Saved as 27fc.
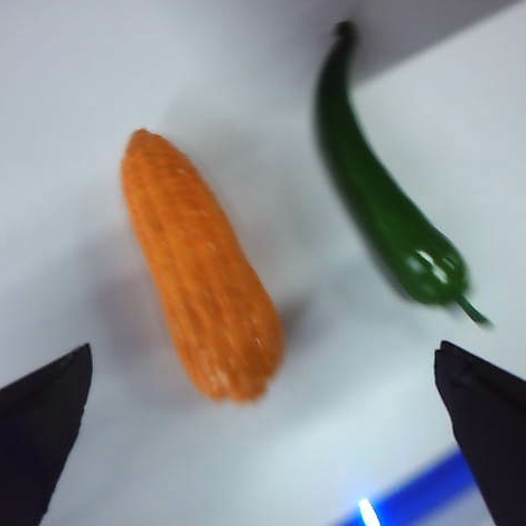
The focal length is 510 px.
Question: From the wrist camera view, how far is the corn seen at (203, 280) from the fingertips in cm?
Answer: Something like 8.0 cm.

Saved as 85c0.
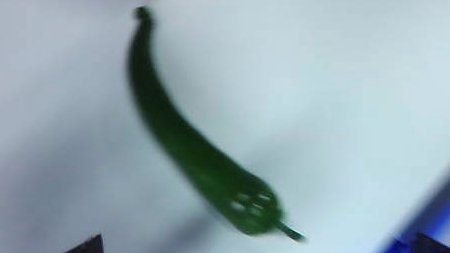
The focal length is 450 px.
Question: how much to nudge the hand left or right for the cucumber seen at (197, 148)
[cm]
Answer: Maybe 3.3 cm to the left.

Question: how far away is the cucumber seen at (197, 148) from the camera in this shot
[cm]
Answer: Looks like 24.6 cm.

